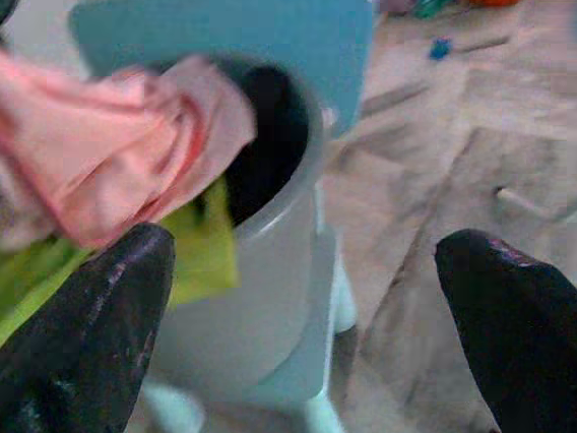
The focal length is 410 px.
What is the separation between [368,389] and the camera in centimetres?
73.0

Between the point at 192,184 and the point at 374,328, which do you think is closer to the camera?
the point at 192,184

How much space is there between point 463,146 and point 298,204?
37.47 inches

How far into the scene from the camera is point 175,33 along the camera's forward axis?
18.40 inches

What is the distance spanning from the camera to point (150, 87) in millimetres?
305

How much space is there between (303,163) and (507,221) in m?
0.798

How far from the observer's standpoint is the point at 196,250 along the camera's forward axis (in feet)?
0.774

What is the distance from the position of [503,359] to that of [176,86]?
317 mm

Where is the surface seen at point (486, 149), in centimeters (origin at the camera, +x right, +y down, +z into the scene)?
(51.1, -17.2, 107.5)

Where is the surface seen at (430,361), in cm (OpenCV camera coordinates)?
(25.8, 26.4, 75.2)

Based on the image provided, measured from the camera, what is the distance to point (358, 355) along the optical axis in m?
0.773

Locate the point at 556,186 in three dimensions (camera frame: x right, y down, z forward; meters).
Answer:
(0.623, -0.070, 0.971)

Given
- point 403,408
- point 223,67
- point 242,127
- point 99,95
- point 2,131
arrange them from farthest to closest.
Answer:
1. point 403,408
2. point 223,67
3. point 242,127
4. point 99,95
5. point 2,131

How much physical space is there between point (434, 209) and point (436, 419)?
0.461 m

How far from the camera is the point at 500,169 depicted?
102.5cm

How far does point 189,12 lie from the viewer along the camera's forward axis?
0.452 metres

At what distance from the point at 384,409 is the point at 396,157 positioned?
24.97 inches

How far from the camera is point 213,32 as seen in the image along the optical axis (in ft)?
1.498

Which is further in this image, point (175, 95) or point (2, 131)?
point (175, 95)

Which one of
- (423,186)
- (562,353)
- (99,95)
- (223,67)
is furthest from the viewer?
(423,186)

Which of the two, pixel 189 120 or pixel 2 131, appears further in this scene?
pixel 189 120

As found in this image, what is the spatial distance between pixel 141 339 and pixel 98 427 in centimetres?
1.9

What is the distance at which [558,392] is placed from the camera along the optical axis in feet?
0.210
